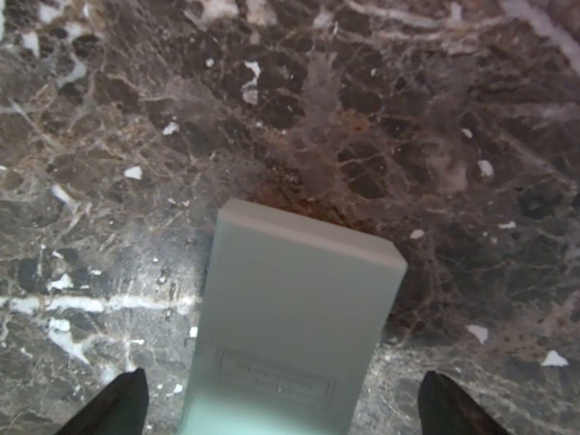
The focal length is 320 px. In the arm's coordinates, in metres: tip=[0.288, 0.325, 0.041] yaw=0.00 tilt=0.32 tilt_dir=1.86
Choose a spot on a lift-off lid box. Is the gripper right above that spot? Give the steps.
Lift-off lid box: pixel (293, 313)
Going straight down, the gripper lands at: (282, 386)
Offset right in the image ~ 0.003 m
Offset up in the image ~ 0.022 m
Image right, in the arm's axes = (cos(yaw), sin(yaw)) = (cos(0.00), sin(0.00)) = (1.000, 0.000)
Image up, in the arm's axes = (-sin(yaw), cos(yaw)) = (0.000, 1.000)
Move = offset right * image right + offset up * image up = 0.003 * (1.000, 0.000) + 0.022 * (0.000, 1.000) = (0.003, 0.022) m
Goal = tip + move = (0.288, 0.325) + (0.003, 0.022) = (0.291, 0.347) m
Length of the move = sqrt(0.003**2 + 0.022**2) = 0.022 m
Lined up (within 0.02 m)? 0.022 >= 0.02, so no
